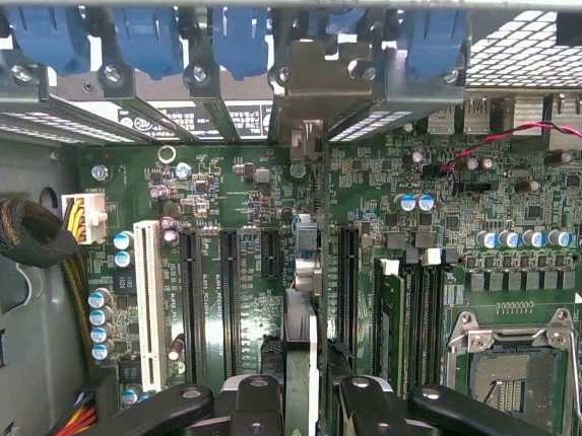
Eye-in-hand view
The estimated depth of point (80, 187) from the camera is 7.9 inches.
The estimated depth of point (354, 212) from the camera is 8.3 inches.
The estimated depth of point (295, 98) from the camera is 3.7 inches.
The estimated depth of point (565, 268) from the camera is 8.7 inches.
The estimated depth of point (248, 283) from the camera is 8.3 inches.
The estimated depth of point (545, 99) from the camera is 7.3 inches.
